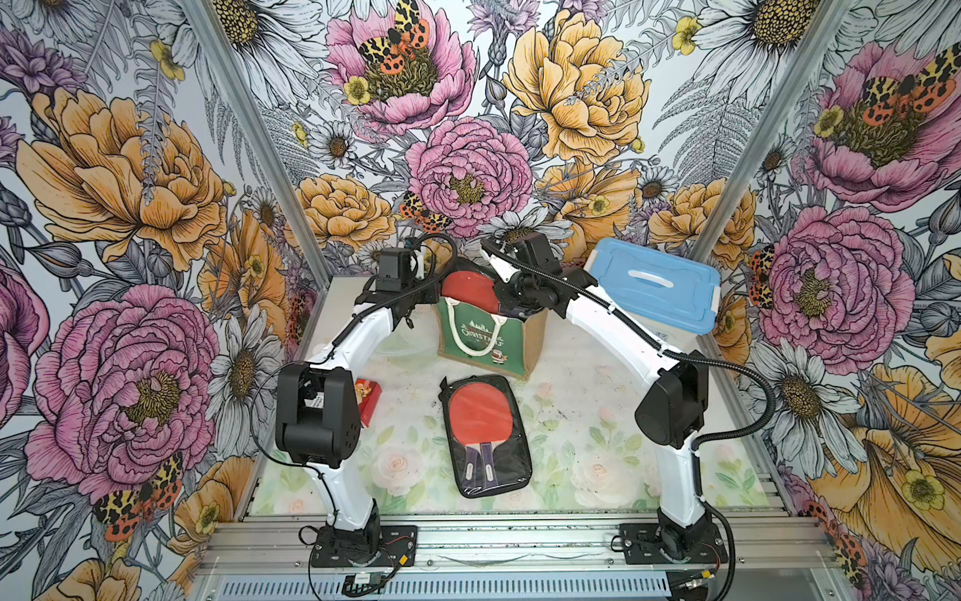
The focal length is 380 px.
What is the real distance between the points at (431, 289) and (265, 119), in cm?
56.6
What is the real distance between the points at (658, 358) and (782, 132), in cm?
73.1
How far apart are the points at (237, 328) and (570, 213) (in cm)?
89.5
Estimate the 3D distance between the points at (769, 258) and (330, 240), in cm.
119.8
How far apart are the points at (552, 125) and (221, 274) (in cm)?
81.2
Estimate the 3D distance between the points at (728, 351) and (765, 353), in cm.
14.7
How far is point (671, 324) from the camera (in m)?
0.91
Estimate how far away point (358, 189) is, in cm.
104.3
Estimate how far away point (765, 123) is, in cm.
88.5
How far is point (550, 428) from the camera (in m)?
0.92
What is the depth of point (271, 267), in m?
0.98
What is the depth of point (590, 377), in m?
1.01
